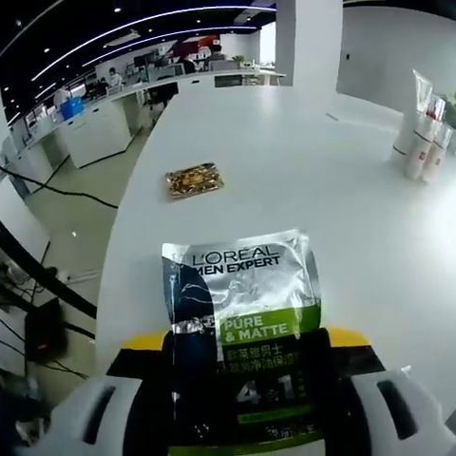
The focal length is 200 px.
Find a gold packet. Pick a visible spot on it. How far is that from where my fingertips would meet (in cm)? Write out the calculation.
Where the fingertips would meet: pixel (238, 317), depth ~ 12.4 cm
Gold packet: pixel (199, 180), depth ~ 21.4 cm
Ahead = object depth - fingertip depth = 21.4 - 12.4 = 9.0 cm
Right of the fingertips ~ -4.6 cm
Down from the fingertips ~ -11.7 cm
Distance = sqrt(ahead**2 + right**2 + down**2) = sqrt(9.0**2 + (-4.6)**2 + (-11.7)**2) = 15.5 cm
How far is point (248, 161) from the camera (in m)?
0.24
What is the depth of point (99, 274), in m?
0.98
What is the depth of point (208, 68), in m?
2.33
